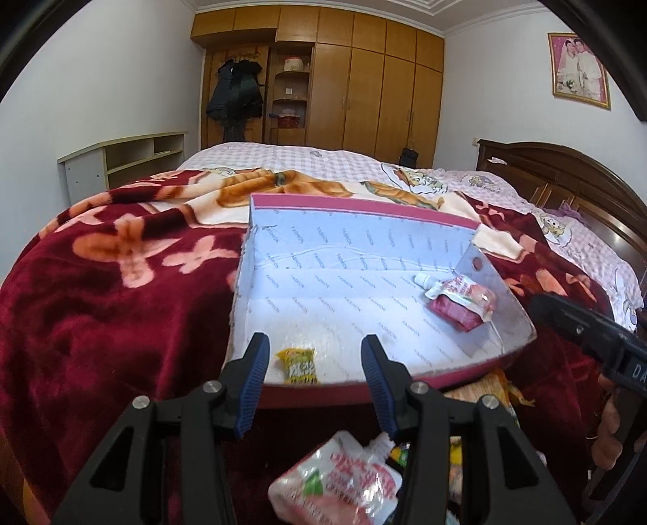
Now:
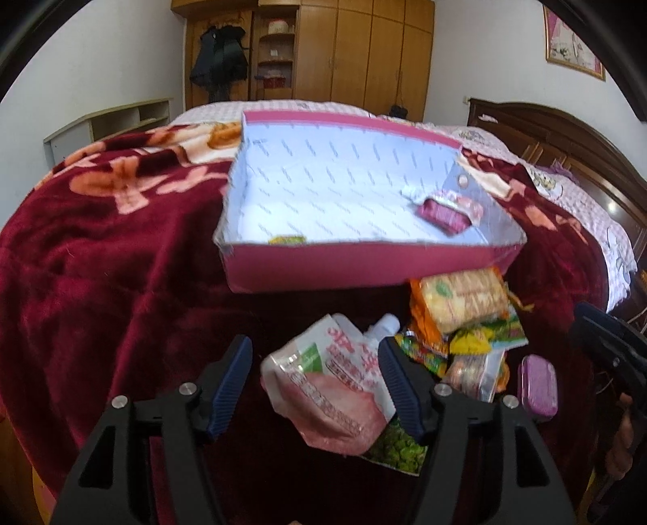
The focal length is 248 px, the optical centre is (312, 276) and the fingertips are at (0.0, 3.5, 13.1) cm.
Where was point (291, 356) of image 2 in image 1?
[296, 481]
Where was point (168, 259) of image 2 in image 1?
[174, 366]
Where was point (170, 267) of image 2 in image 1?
[177, 374]
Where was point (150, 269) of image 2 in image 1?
[157, 372]
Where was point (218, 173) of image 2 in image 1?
[225, 251]
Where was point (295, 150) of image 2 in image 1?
[306, 236]
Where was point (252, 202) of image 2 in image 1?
[260, 295]
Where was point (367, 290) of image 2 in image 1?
[373, 405]
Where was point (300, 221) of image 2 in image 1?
[309, 324]
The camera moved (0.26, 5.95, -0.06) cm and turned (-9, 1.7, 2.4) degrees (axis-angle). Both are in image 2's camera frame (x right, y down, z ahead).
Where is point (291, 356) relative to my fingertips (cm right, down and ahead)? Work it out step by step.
Same point in image 1: (296, 481)
Lens distortion: too large to triangulate
Depth by eye ≈ 12.4 cm
Right of the camera ≈ -1.1 cm
Down from the camera ≈ 4.2 cm
Offset = (right, down, depth) - fingertips = (-1.1, 4.2, 12.4) - (0.0, 3.5, 13.1) = (-1.1, 0.7, -0.7) cm
Is that point where the fingertips would close? yes
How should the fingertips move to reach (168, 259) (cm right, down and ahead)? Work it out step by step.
Same point in image 1: (174, 366)
Lens distortion: too large to triangulate
Depth by eye ≈ 16.2 cm
Right of the camera ≈ -10.7 cm
Down from the camera ≈ -1.2 cm
Offset = (right, down, depth) - fingertips = (-10.7, -1.2, 16.2) - (0.0, 3.5, 13.1) = (-10.7, -4.7, 3.1) cm
Is that point where the fingertips would close? no
